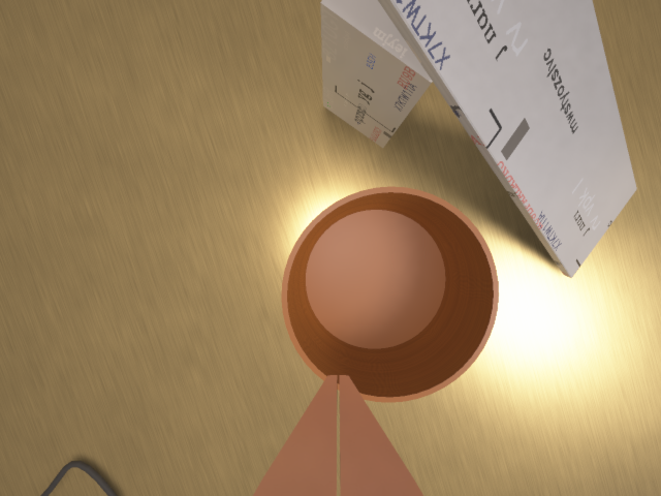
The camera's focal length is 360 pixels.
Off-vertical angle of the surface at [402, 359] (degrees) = 10 degrees
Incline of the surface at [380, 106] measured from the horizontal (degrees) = 90 degrees
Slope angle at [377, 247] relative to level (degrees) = 0 degrees
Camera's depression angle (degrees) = 86 degrees
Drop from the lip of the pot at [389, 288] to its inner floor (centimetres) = 6 centimeters
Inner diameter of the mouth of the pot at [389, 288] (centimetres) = 12 centimeters
